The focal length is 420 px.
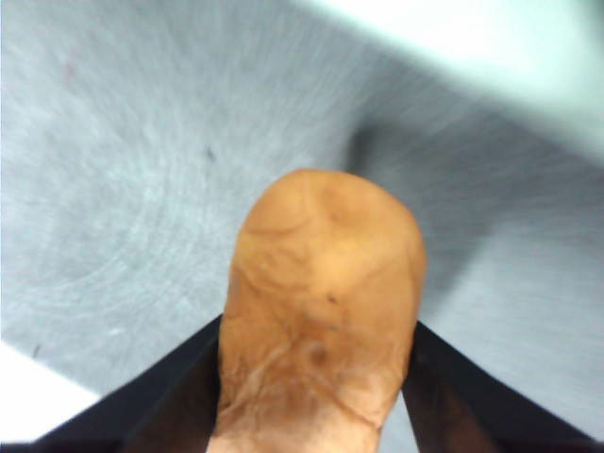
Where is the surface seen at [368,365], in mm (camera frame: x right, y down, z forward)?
(13, 30, 92)

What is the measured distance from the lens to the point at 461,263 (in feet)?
0.551

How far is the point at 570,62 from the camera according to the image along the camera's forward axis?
0.460 ft

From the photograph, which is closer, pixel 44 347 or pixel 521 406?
pixel 521 406

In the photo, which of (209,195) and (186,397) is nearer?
(186,397)

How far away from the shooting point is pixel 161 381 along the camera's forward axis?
0.085m

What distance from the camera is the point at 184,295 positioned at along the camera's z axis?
19.4cm

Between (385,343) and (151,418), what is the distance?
48 mm

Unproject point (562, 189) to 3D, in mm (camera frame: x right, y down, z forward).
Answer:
(91, -13, 154)

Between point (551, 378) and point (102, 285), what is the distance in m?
0.200

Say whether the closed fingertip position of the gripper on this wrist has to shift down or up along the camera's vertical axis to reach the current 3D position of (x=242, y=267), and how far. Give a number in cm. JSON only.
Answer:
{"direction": "up", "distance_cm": 2.0}

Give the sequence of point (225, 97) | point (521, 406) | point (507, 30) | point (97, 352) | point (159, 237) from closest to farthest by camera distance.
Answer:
point (521, 406) < point (507, 30) < point (225, 97) < point (159, 237) < point (97, 352)

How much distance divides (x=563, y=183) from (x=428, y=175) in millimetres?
47

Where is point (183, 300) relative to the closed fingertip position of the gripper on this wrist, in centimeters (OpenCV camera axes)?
(-5.9, 0.5, 7.2)

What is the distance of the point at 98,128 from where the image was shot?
0.592ft

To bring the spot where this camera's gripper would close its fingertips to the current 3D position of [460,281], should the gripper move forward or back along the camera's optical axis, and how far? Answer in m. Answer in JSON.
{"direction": "forward", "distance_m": 0.047}

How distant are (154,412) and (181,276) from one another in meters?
0.121

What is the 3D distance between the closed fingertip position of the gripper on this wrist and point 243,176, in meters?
0.077

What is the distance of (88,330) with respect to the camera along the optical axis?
0.686 feet

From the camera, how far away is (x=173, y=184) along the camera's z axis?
18.1cm

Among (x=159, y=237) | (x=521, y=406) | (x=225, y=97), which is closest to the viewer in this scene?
(x=521, y=406)

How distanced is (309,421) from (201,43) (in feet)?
0.456

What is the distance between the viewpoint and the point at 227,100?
0.167 metres

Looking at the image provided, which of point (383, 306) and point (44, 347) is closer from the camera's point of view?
point (383, 306)

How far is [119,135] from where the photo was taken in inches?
7.07

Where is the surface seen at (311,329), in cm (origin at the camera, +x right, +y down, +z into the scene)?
(0.0, 2.3, 9.2)

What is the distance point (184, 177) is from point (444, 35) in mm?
113
